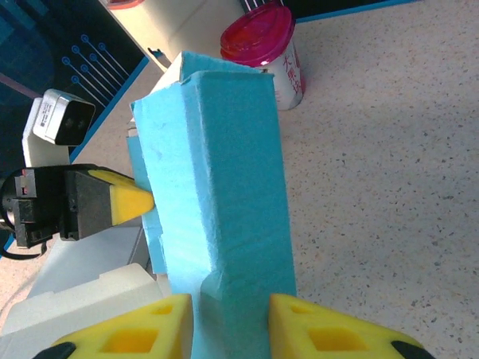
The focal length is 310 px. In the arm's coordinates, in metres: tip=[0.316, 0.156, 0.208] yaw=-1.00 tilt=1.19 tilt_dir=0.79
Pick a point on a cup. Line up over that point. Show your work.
Cup: at (290, 70)
Spot straight below the gripper: (230, 310)
Error right in the image ≈ 0.016 m
Error up in the image ≈ 0.324 m
Image right, in the arm's axes = (cos(yaw), sin(yaw)) = (cos(-1.00), sin(-1.00)) = (0.540, -0.841)
Image up, in the arm's axes = (-sin(yaw), cos(yaw)) = (0.841, 0.540)
Move = error right * image right + error up * image up = 0.016 * (0.540, -0.841) + 0.324 * (0.841, 0.540) = (0.281, 0.162) m
Goal = tip + move = (0.316, 0.156) + (0.281, 0.162) = (0.597, 0.318) m
Length of the move = sqrt(0.281^2 + 0.162^2) = 0.324 m
Already lined up (within 0.02 m)? 0.324 >= 0.02, so no
